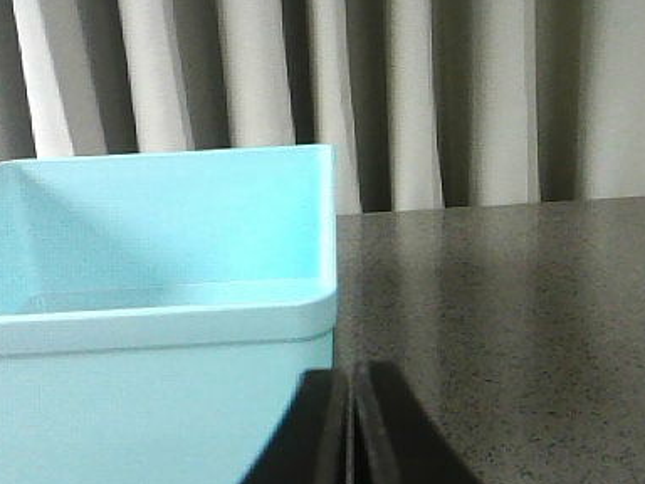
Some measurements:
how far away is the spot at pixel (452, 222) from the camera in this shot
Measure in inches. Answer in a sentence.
The spot at pixel (452, 222) has a depth from the camera of 29.4 inches.

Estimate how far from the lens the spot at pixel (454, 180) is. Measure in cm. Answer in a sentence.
The z-distance from the camera to the spot at pixel (454, 180) is 82.2 centimeters.

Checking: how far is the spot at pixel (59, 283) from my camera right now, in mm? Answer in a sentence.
The spot at pixel (59, 283) sits 620 millimeters from the camera.

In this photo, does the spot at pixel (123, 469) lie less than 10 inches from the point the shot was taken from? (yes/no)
No.

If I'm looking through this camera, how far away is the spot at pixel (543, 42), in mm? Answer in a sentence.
Looking through the camera, the spot at pixel (543, 42) is about 766 millimeters away.

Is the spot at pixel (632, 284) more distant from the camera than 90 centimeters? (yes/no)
No.

